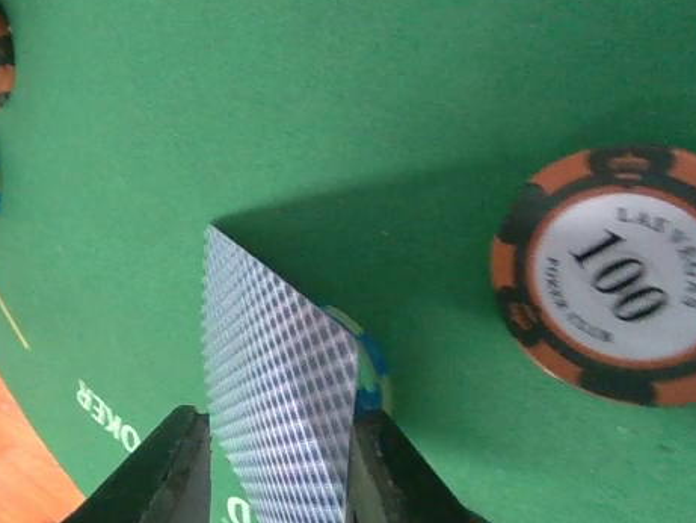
How distant is the grey-blue card located at x=277, y=369 from the gripper fingertips? Report lengths in cm. Tell me briefly.
Answer:
About 3.3 cm straight-line.
